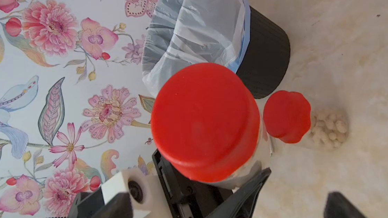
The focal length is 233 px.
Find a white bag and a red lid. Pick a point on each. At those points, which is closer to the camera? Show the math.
White bag: at (208, 21), depth ≈ 36.9 cm
Red lid: at (205, 126), depth ≈ 13.1 cm
Comparison: 13.1 < 36.9
Closer to the camera: red lid
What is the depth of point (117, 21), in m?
0.683
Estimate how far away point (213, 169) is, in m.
0.129
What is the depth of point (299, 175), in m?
0.430
